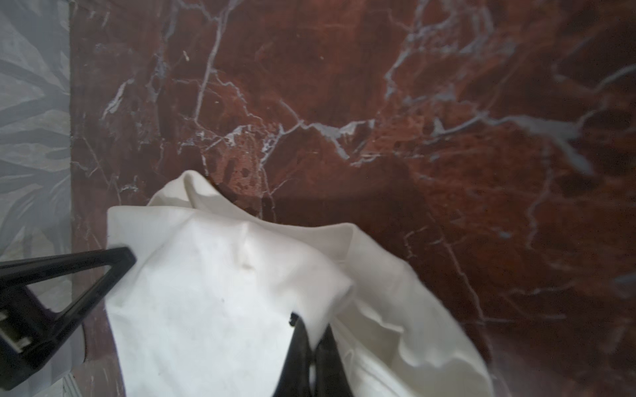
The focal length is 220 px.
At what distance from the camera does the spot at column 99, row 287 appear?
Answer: ~16.9 centimeters
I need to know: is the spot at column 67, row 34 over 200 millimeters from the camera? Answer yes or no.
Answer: Yes
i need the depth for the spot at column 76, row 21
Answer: ~37.4 centimeters
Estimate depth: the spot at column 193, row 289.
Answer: ~16.7 centimeters
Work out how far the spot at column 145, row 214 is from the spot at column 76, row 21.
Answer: ~43.3 centimeters
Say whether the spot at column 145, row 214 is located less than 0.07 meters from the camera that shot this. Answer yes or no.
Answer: No
